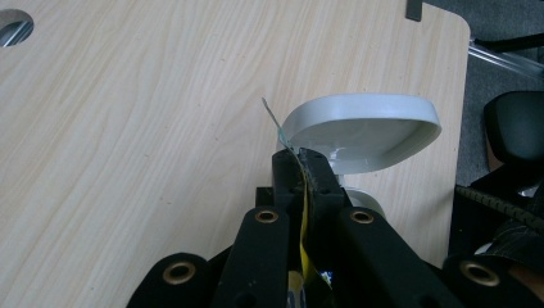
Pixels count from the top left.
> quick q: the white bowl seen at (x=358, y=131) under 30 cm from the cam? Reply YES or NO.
YES.
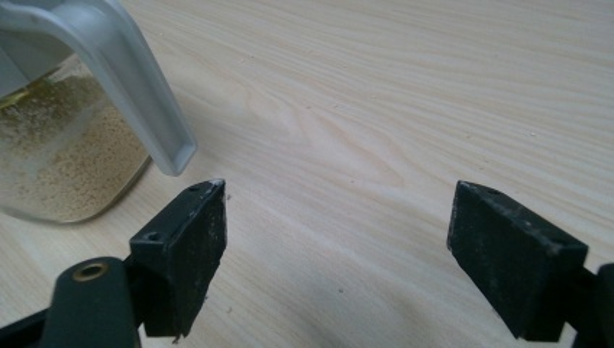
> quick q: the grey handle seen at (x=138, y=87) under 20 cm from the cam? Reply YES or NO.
YES.
